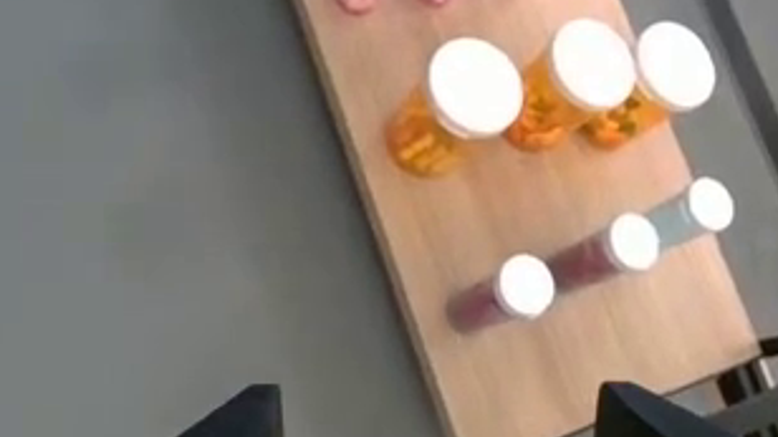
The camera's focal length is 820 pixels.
How long is the bottle near (579, 74), as best you can tell in centimetres?
Answer:
7.3
From where this photo was taken, how far away is the bottle near (579, 74) in centimetres?
Answer:
37.4
